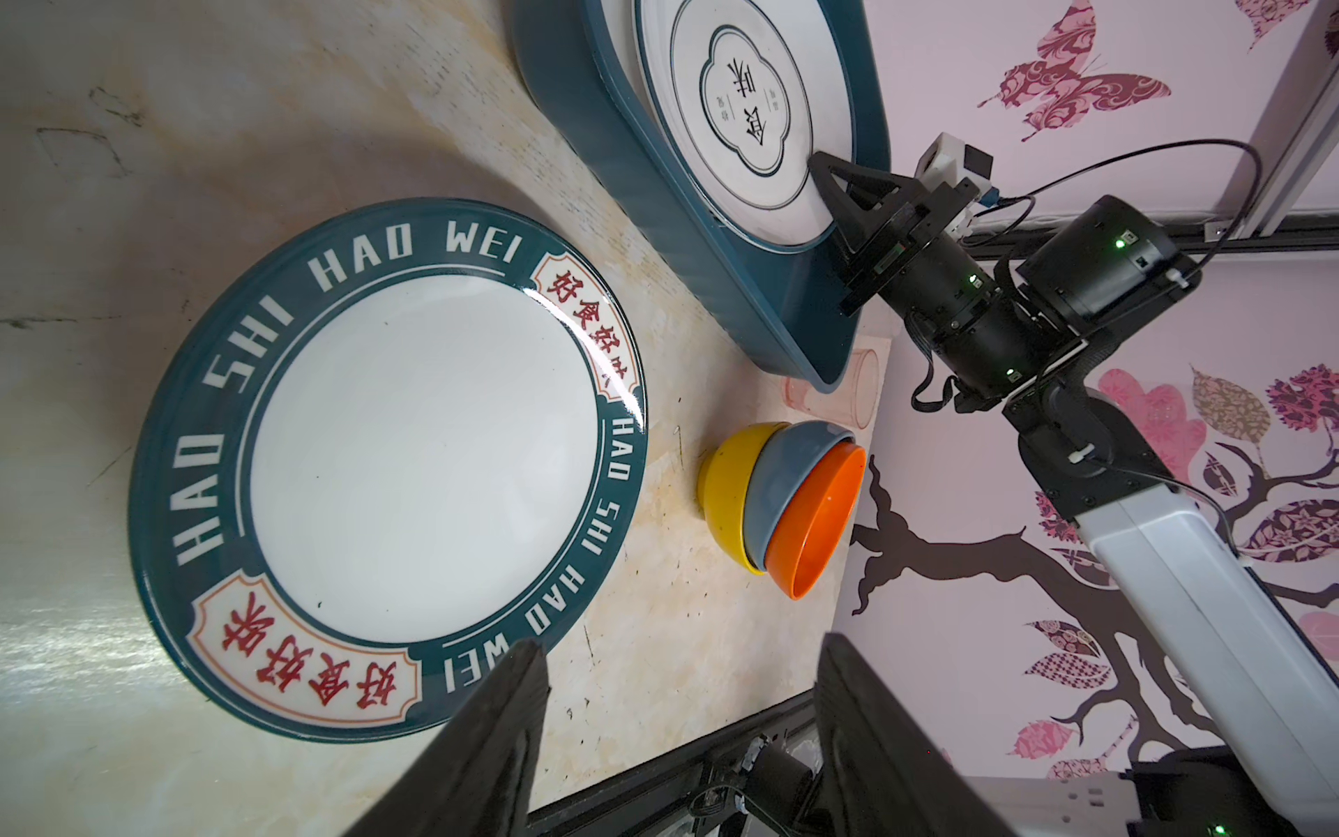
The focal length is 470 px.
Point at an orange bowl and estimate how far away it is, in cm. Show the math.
Location: (802, 538)
Endpoints: (779, 586), (857, 445)
Apparent size = √((857 - 779)² + (586 - 445)²) = 161 px
Physical size ≈ 10.4 cm
Distance from the camera = focal length × physical size / apparent size = 470 × 10.4 / 161 = 30.4 cm
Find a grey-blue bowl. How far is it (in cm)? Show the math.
Location: (792, 451)
Endpoints: (744, 538), (822, 421)
Apparent size = √((822 - 744)² + (538 - 421)²) = 141 px
Physical size ≈ 9.4 cm
Distance from the camera = focal length × physical size / apparent size = 470 × 9.4 / 141 = 31.3 cm
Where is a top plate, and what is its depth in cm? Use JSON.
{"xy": [392, 455], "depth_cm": 18.7}
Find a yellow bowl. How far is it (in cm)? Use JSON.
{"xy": [727, 469], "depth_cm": 34.1}
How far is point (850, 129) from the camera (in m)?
0.380
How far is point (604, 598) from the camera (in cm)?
31.1
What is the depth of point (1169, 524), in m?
0.263
